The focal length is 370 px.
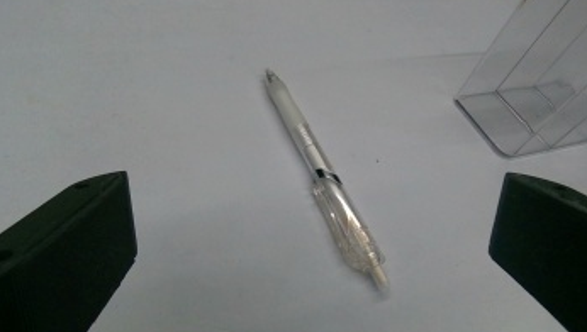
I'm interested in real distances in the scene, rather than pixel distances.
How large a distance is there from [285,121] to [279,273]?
91 mm

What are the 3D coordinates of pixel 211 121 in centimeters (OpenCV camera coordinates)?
(-4.7, -2.5, 21.0)

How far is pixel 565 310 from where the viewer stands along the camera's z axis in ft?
0.248

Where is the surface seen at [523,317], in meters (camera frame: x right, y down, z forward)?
(0.109, 0.072, 0.171)

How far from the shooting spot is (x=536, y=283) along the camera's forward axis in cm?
8.2

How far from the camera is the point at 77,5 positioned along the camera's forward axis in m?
0.253

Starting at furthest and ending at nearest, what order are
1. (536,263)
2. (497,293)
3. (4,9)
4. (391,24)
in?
(391,24) → (4,9) → (497,293) → (536,263)

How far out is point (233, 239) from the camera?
0.167m

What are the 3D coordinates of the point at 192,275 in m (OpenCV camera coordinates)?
(-0.043, 0.046, 0.154)

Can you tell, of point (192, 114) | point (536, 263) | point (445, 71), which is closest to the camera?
point (536, 263)

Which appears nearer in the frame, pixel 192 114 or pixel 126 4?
pixel 192 114

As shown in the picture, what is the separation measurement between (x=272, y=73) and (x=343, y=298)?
0.468 feet

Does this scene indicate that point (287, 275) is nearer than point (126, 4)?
Yes

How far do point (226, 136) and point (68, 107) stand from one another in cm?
8.5

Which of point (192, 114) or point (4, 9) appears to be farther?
point (4, 9)

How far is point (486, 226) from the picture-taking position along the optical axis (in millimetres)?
201

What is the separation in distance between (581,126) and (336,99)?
160mm

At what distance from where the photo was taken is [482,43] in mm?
328

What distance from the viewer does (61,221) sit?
0.066 meters

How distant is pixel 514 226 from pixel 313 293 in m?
0.094

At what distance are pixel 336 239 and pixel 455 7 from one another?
0.299 meters

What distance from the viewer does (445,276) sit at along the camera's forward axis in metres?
0.176

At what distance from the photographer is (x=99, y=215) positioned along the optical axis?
0.074 m
